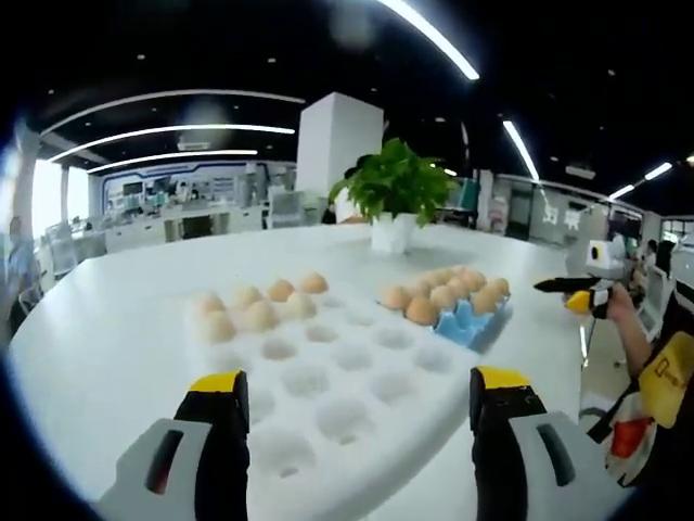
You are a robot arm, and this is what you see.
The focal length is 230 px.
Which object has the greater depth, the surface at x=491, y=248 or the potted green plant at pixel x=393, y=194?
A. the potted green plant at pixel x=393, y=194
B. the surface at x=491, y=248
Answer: B
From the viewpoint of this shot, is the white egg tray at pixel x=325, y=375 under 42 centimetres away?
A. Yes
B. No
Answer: A
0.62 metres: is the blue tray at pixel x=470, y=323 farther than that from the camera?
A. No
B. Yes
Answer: A
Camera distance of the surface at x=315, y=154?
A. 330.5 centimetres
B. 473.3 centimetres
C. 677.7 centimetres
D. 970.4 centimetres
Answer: A
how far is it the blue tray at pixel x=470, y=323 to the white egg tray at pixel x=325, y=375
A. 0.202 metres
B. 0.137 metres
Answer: A
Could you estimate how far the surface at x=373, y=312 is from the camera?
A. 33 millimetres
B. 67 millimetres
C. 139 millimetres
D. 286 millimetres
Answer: D
